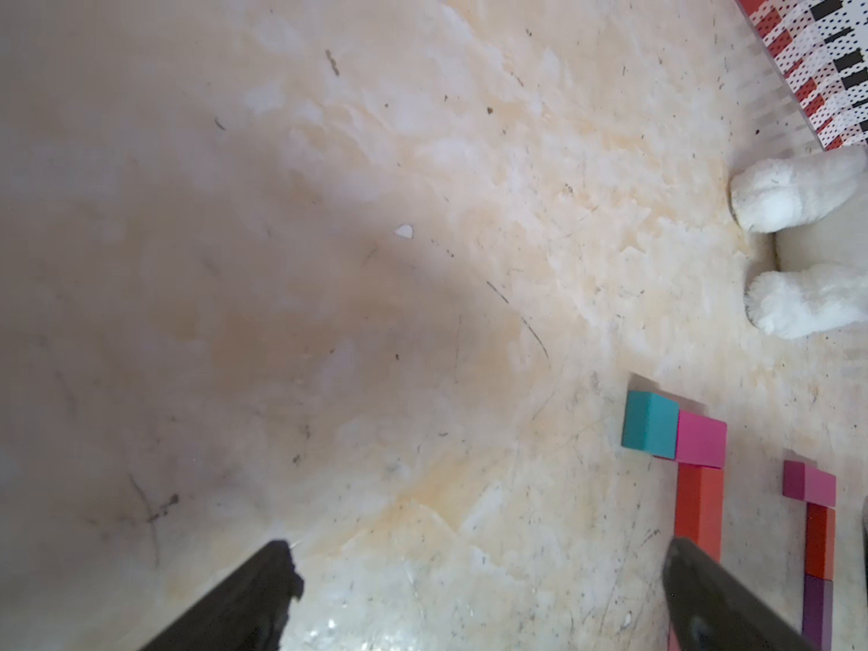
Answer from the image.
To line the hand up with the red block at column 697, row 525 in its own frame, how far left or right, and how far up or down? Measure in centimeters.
right by 13.4 centimeters; down by 10.9 centimeters
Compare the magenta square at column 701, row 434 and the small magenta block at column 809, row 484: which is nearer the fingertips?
the magenta square
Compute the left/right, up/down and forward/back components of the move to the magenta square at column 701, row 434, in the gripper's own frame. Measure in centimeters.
right by 13.8 centimeters; down by 6.6 centimeters; forward by 12.3 centimeters
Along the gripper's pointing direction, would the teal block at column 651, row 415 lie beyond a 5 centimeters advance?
yes
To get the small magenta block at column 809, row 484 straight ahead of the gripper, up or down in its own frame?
down
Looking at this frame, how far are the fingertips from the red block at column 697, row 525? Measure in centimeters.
19.8 centimeters
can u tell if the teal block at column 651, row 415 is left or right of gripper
right
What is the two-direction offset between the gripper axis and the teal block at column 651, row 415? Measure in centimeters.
right by 9.5 centimeters; down by 3.8 centimeters
